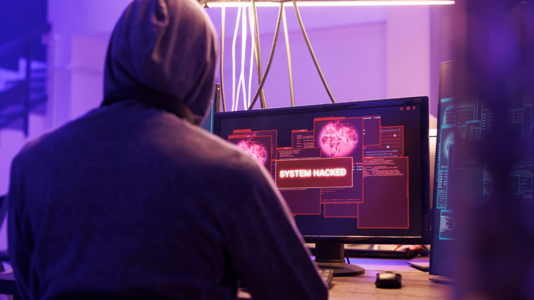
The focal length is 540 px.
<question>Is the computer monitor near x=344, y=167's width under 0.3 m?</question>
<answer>nope</answer>
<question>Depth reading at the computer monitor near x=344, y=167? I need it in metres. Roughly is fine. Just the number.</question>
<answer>1.3</answer>
